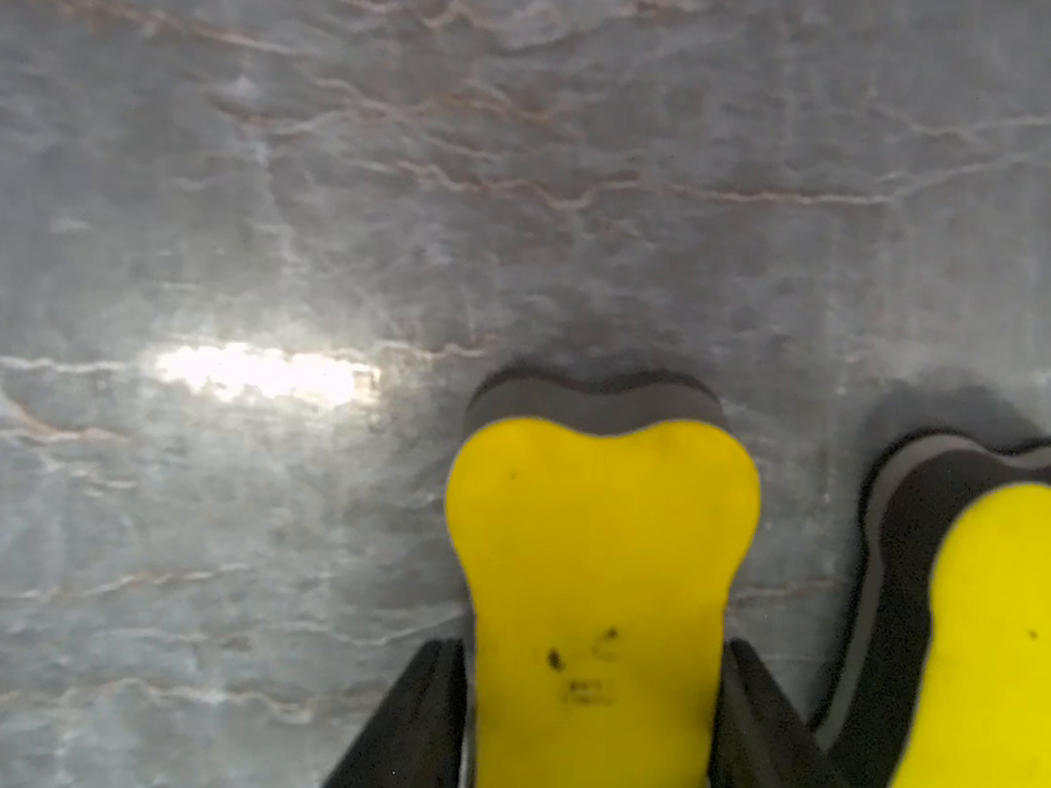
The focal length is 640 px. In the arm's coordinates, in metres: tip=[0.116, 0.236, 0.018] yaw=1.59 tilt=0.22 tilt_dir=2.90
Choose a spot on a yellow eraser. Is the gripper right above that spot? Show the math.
Yellow eraser: pixel (601, 555)
Spot straight below the gripper: (582, 684)
Gap right in the picture ≈ 0.003 m
Gap up in the picture ≈ 0.027 m
Picture right, in the arm's axes = (cos(yaw), sin(yaw)) = (cos(1.59), sin(1.59)) = (-0.019, 1.000)
Picture up, in the arm's axes = (-sin(yaw), cos(yaw)) = (-1.000, -0.019)
Move = gap right × picture right + gap up × picture up = 0.003 × (-0.019, 1.000) + 0.027 × (-1.000, -0.019) = (-0.027, 0.002) m
Goal = tip + move = (0.116, 0.236) + (-0.027, 0.002) = (0.089, 0.238) m
Length of the move = √((-0.027)² + 0.002²) = 0.027 m
Lined up (within 0.02 m)? 0.027 ≥ 0.02, so no
